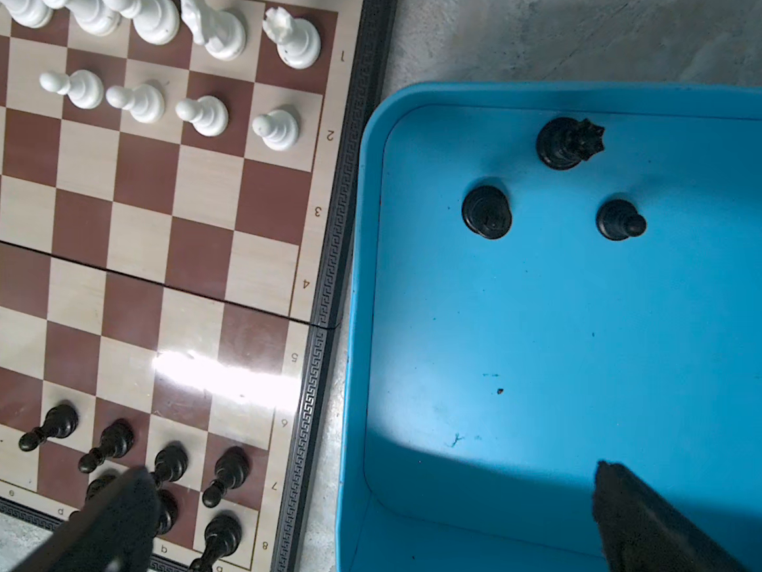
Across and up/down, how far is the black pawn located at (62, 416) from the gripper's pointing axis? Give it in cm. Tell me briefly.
Go 15.3 cm to the left and 8.9 cm down.
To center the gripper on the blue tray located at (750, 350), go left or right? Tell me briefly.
Confirmed: right.
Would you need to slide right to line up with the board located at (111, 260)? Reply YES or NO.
NO
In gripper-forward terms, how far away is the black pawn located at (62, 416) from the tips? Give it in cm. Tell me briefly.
Around 10.1 cm forward.
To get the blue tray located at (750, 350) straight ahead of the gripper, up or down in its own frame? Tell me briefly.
Shift down.
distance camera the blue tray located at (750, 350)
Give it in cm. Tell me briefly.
Close to 18.1 cm.
